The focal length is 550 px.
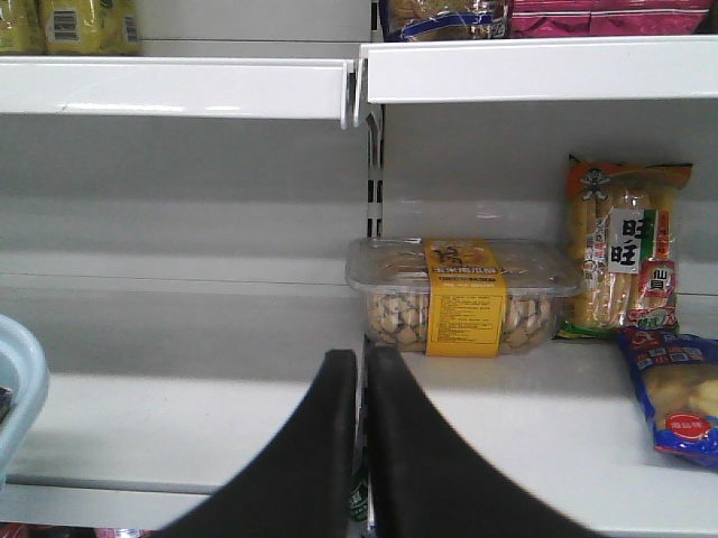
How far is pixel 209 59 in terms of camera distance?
305mm

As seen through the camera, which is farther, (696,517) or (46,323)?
(46,323)

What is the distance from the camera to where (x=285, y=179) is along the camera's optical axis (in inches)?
26.76

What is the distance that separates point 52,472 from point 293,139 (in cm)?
41.7

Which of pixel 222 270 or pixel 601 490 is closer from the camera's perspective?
pixel 601 490

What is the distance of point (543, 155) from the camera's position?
0.64m

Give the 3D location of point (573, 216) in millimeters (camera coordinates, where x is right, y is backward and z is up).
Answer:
(238, -622, 42)

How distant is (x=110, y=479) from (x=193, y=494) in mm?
66

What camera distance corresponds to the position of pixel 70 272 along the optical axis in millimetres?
741

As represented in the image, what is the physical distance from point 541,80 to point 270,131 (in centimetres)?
43.6

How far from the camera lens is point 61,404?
1.667ft

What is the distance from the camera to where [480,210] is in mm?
672

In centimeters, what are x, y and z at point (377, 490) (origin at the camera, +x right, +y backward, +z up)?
(0.3, -9.2, -3.9)

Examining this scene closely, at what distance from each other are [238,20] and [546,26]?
382 millimetres

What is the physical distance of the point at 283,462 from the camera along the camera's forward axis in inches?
2.93

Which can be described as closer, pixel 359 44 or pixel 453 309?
pixel 453 309

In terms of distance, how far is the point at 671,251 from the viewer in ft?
1.97

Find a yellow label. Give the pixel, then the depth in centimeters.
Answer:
(460, 294), 53.2 centimeters
